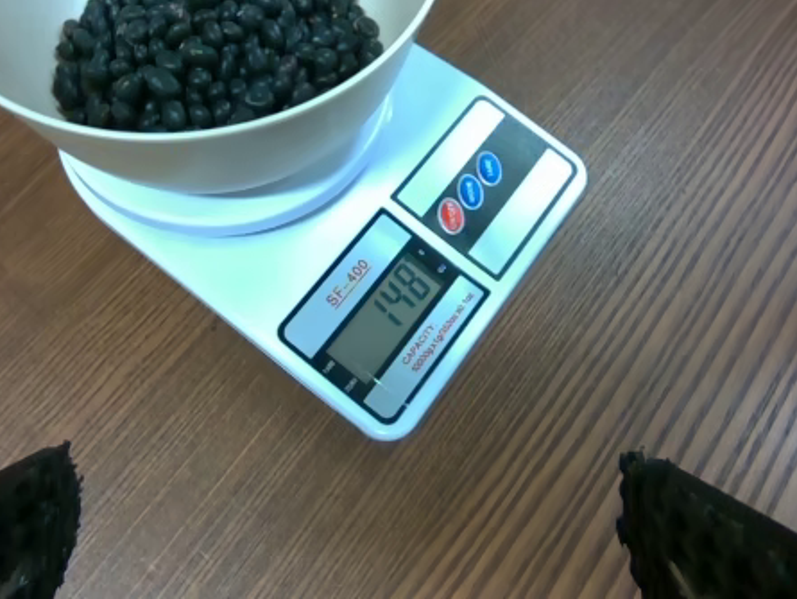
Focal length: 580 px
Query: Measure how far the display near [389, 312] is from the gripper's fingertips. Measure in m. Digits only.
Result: 0.133
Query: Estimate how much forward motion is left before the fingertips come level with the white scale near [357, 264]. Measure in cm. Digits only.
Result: 13.8
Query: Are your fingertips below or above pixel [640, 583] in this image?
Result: above
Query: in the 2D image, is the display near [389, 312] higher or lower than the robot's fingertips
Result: higher
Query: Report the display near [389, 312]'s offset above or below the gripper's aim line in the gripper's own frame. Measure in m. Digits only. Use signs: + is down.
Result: 0.039
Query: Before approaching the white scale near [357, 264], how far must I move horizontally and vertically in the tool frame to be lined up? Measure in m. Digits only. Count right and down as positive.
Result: -0.001, 0.024
